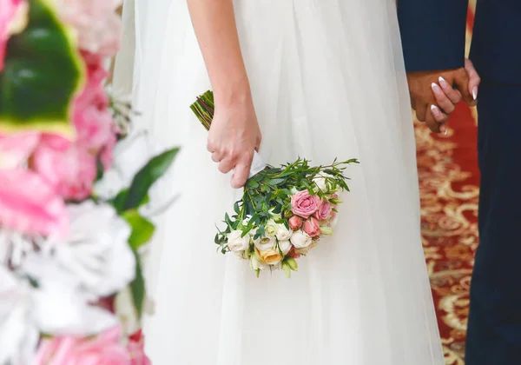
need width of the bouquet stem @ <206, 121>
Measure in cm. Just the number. 3.3
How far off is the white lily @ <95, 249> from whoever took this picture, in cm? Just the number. 76.8
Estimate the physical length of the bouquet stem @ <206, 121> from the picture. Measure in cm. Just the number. 15.7
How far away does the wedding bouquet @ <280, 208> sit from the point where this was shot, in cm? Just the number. 136.2
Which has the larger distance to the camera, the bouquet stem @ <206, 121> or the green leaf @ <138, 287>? bouquet stem
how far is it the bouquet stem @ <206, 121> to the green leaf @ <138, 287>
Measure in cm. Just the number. 66.4
